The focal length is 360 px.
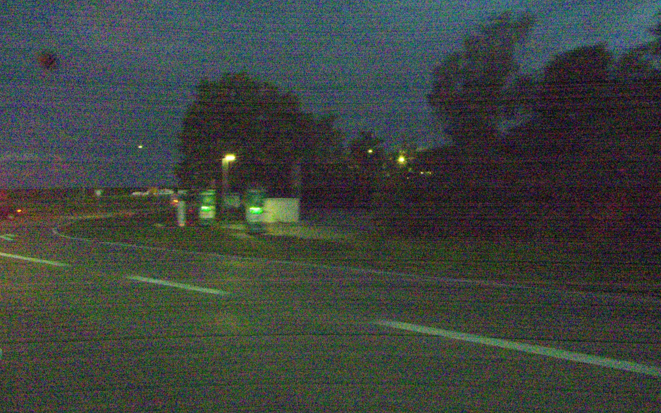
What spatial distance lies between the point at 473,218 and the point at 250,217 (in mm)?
9498

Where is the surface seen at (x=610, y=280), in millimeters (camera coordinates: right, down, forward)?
(6076, 1550, 8009)

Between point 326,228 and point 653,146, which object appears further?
point 326,228

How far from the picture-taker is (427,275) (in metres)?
8.29

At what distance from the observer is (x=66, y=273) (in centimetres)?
808

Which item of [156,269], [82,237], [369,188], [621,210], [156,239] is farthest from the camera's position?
[369,188]

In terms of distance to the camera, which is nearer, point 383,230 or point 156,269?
point 156,269

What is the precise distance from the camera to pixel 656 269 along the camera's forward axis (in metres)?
8.19

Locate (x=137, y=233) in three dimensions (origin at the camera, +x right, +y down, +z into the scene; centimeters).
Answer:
(-925, 122, 1721)

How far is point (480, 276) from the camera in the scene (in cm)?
801

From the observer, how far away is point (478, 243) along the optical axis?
11.1 m

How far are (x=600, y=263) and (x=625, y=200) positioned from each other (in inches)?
81.7

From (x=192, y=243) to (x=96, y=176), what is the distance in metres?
23.3

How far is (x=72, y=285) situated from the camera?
688cm

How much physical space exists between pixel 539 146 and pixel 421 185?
17.2 meters

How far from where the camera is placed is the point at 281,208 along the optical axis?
91.0 feet

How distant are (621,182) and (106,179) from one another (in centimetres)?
3485

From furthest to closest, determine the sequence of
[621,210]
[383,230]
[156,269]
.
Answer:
[383,230]
[621,210]
[156,269]

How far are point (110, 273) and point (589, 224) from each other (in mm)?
12545

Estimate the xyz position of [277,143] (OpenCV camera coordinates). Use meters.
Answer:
(-4.39, -4.99, 29.70)

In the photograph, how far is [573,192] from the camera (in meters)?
10.5

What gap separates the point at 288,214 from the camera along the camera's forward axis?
91.8 ft
